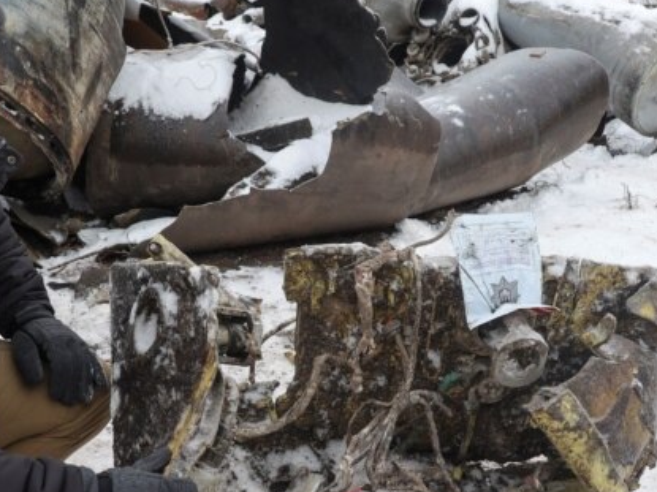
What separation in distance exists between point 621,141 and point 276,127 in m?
2.70

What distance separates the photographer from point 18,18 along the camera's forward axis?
3.14 m

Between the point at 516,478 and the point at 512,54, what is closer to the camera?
the point at 516,478

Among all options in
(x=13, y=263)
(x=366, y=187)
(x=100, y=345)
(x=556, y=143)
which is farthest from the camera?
(x=556, y=143)

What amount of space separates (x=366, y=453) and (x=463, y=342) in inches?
12.5

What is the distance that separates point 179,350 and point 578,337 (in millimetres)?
809

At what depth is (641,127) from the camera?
527 centimetres

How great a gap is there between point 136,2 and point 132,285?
10.8ft

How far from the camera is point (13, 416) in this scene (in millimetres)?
2000

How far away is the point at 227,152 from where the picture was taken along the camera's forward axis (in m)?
3.66

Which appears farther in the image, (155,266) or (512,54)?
(512,54)

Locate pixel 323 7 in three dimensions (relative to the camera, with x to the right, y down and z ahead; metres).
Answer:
(-0.02, -1.02, 3.85)

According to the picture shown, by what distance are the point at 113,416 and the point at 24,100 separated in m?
1.67

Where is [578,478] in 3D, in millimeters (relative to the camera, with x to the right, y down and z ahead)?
(480, 448, 1720)

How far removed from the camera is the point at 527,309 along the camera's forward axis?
1.73m

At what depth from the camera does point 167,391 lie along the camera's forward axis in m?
1.74

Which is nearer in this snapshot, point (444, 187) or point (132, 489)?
point (132, 489)

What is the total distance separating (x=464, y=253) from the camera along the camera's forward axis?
68.2 inches

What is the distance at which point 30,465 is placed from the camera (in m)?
1.39

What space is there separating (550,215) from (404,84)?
991 millimetres

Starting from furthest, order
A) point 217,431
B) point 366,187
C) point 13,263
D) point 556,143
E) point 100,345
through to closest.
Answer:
point 556,143, point 366,187, point 100,345, point 13,263, point 217,431

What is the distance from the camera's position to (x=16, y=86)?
305 centimetres

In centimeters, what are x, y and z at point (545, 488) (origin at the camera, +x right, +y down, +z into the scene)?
(45, 50, 185)
